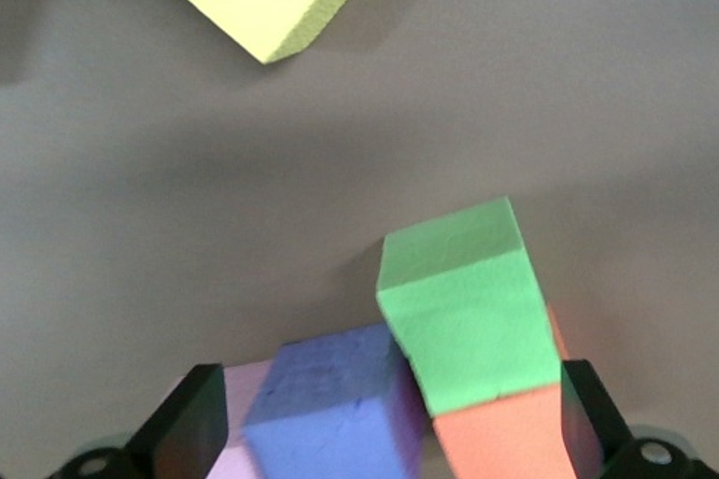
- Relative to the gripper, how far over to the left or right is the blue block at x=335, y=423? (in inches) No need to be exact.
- 1 inch left
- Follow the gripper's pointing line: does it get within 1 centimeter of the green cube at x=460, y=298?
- nope
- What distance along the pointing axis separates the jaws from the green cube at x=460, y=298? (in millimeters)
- 49 millimeters
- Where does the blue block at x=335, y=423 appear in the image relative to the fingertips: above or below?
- below
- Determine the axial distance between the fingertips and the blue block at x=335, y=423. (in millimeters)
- 61 millimeters
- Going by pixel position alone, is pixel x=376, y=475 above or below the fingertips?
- below
